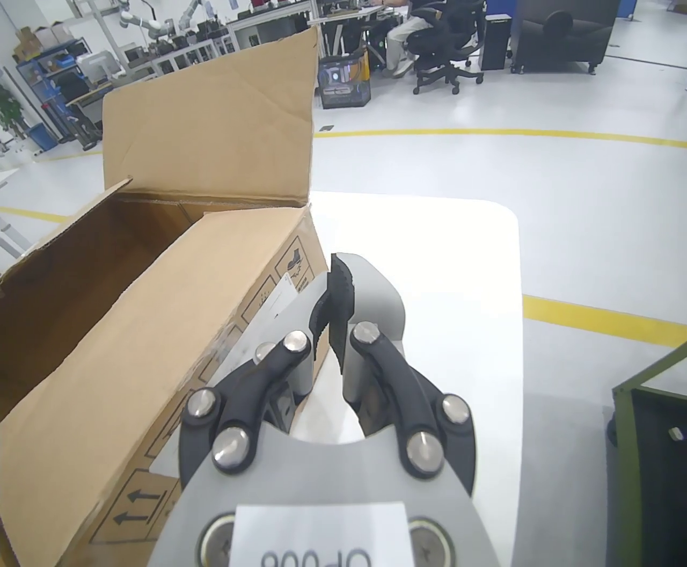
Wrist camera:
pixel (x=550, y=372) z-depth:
0.747 m
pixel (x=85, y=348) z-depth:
0.149 m
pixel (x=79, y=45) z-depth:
3.893 m
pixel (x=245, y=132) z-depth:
0.213 m
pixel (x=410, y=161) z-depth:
1.677 m
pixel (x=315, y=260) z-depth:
0.219 m
